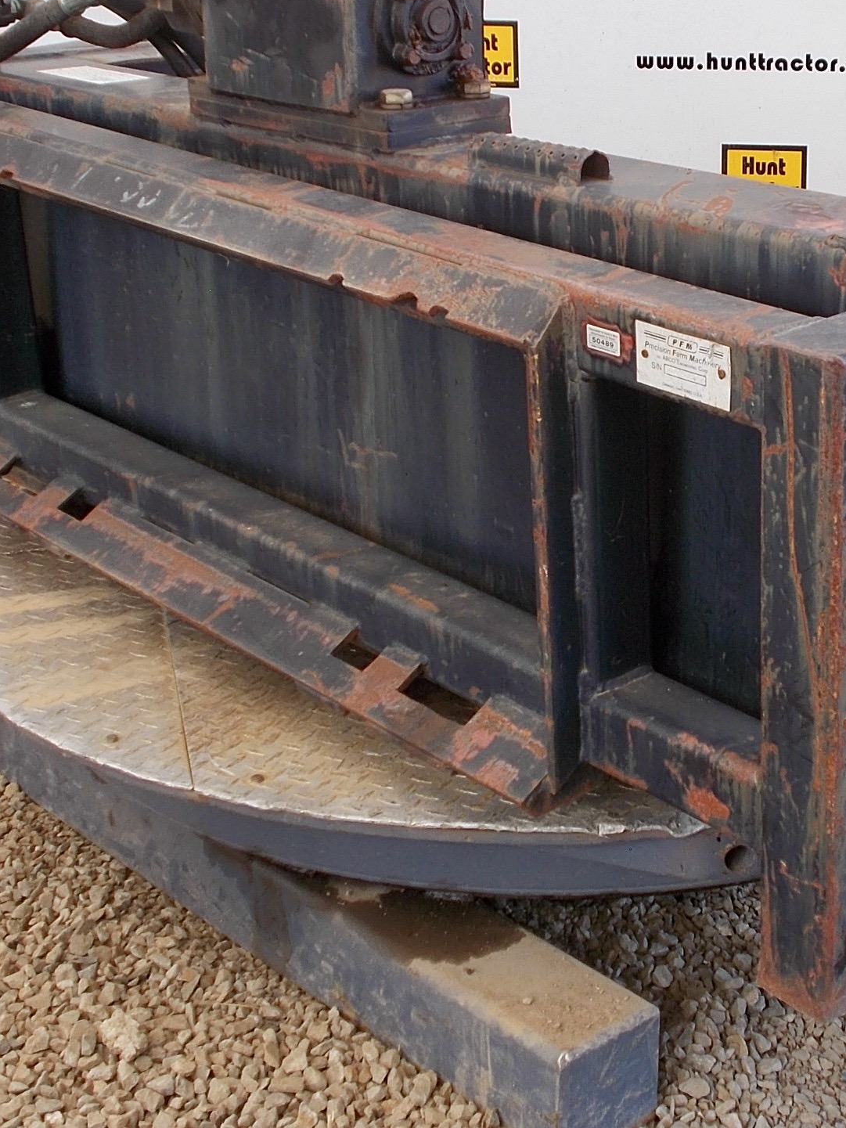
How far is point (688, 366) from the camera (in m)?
1.504
